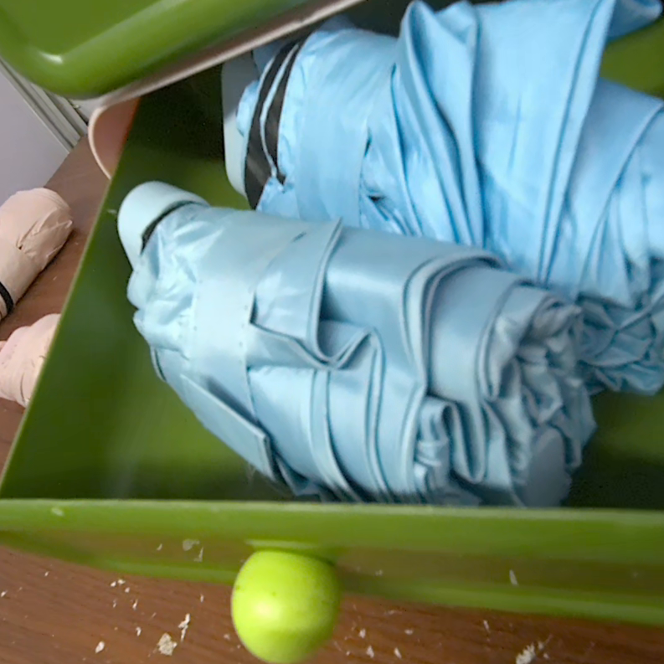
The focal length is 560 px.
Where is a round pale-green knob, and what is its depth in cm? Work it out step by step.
Position in the image: (285, 589)
Edges: (232, 597), (336, 618)
Size in the image = √((336 − 232)² + (618 − 597)²) = 106 px
True size ≈ 2.2 cm
Distance from the camera = focal length × true size ÷ size in the image = 560 × 2.2 ÷ 106 = 11.6 cm
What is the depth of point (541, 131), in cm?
11.6
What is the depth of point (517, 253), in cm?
12.0
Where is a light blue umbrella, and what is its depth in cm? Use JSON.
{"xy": [374, 362], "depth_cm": 11.2}
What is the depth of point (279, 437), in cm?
12.7
